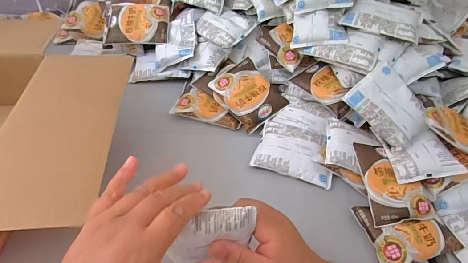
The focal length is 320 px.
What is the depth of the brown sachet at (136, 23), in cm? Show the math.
Edge pixels: (105, 23), (169, 23)
True size ~ 13.3 cm
Size in pixels = 169 - 105 = 64 px
Depth = focal length * true size / size in pixels = 320 * 13.3 / 64 = 66.5 cm
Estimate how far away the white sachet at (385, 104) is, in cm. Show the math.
Edge pixels: (363, 78), (417, 136)
True size ~ 12.6 cm
Size in pixels = sqrt((417 - 363)**2 + (136 - 78)**2) = 79 px
Depth = focal length * true size / size in pixels = 320 * 12.6 / 79 = 51.0 cm
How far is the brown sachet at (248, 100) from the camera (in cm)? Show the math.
Edge pixels: (222, 70), (268, 118)
True size ~ 12.6 cm
Size in pixels = sqrt((268 - 222)**2 + (118 - 70)**2) = 66 px
Depth = focal length * true size / size in pixels = 320 * 12.6 / 66 = 61.1 cm
